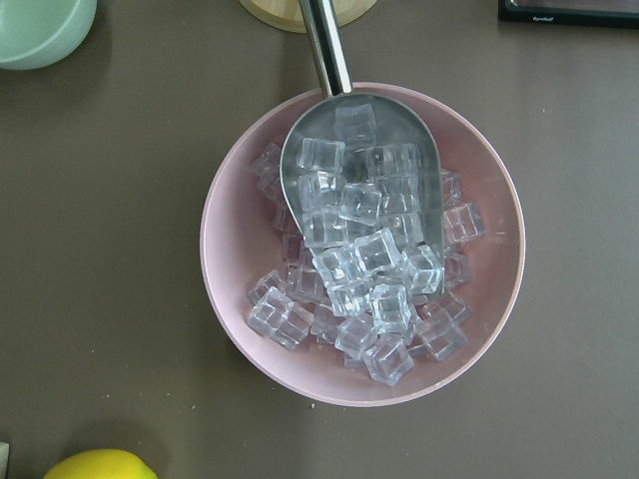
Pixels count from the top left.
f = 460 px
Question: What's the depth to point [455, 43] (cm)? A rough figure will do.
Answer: The depth is 39 centimeters.

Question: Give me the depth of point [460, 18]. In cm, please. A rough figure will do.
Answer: It's roughly 39 centimeters from the lens.

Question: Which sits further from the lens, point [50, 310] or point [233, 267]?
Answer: Point [50, 310] is more distant.

